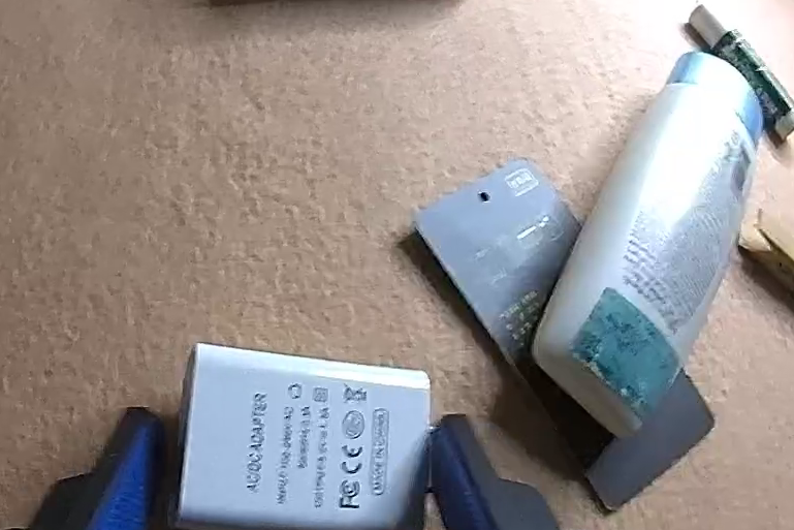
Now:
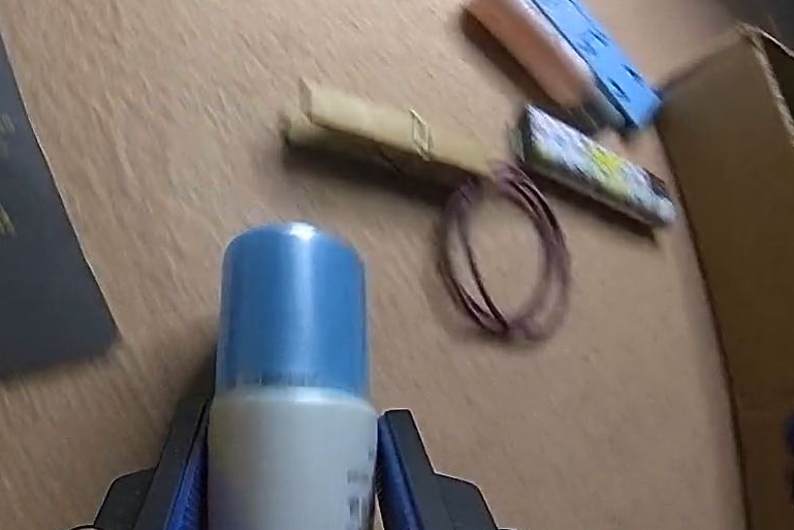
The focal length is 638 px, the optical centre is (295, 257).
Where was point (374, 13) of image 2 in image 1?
[779, 184]
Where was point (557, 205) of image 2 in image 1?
out of view
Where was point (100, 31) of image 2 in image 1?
hidden
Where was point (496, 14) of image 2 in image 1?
out of view
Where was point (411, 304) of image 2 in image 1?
out of view
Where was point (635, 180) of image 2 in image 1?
out of view
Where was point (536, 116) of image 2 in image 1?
out of view
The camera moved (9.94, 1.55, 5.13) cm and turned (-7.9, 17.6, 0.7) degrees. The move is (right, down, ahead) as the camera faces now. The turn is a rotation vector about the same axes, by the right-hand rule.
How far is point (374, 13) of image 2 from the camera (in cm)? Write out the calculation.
Same point in image 1: (779, 184)
Lens distortion: too large to triangulate
Depth ≈ 19.2 cm
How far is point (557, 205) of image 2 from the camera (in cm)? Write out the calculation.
Same point in image 1: out of view, so can't triangulate
Depth ≈ 20.1 cm
